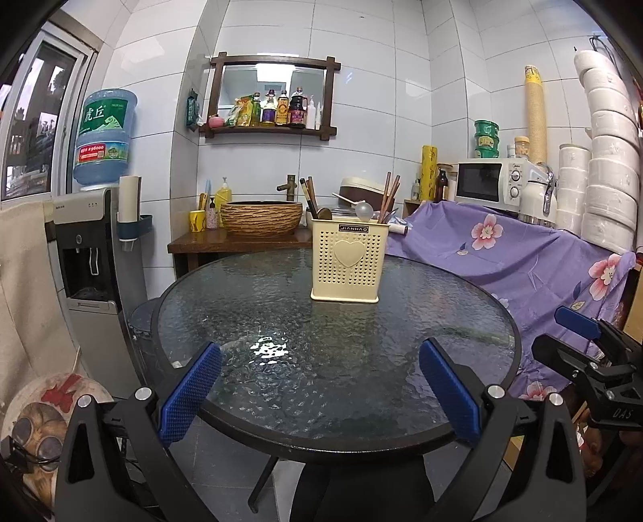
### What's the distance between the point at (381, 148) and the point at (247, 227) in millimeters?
998

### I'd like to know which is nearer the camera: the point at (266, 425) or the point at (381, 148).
point at (266, 425)

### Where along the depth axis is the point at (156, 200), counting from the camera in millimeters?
857

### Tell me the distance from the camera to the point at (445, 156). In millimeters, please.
1309

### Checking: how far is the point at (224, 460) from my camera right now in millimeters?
665

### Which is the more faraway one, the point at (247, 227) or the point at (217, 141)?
point at (217, 141)

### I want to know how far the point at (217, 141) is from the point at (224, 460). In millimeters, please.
1555

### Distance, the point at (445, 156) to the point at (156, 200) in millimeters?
1626

